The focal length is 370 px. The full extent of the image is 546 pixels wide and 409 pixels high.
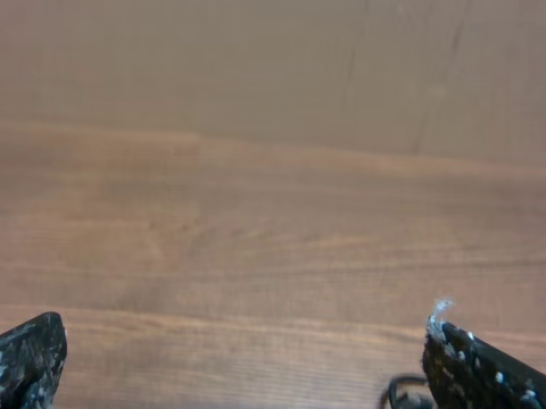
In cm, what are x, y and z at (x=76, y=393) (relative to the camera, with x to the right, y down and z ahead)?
(-12.8, 12.4, 23.2)

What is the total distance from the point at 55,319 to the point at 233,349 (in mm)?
208

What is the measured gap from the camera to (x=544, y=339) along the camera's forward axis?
332 mm

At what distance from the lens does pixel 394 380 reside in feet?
0.91

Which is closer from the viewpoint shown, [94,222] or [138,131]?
[94,222]

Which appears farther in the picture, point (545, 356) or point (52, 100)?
point (52, 100)

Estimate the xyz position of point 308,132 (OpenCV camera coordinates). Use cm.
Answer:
(5.9, -12.1, 62.3)

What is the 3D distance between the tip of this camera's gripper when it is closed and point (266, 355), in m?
0.20

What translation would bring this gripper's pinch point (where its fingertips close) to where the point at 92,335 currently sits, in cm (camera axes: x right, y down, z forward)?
(-12.9, 6.5, 17.4)

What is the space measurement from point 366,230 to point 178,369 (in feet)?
0.87

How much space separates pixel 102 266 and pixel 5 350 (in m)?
0.28

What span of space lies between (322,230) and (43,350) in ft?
1.18

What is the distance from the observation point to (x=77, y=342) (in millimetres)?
263

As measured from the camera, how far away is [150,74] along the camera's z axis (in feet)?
1.82

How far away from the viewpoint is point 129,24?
0.52m

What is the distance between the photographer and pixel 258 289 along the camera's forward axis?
334 mm

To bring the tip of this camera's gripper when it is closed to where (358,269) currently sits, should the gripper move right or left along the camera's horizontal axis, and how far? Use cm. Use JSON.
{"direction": "right", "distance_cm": 9.2}

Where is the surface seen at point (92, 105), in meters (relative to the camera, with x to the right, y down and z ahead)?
(-0.289, -0.160, 0.574)

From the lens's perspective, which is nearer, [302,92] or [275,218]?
[275,218]

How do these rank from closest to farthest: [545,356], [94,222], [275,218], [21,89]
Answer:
[545,356], [94,222], [275,218], [21,89]

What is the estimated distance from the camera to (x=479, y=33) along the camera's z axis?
560 mm

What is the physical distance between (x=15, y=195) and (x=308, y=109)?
1.408ft

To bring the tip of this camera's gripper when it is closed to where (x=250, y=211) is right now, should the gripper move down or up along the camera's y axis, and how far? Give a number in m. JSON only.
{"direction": "up", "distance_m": 0.025}

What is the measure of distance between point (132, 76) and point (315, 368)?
0.49 m

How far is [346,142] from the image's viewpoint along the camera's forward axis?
0.64 metres

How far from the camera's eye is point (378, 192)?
1.690ft

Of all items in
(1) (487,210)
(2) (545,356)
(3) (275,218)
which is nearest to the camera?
(2) (545,356)
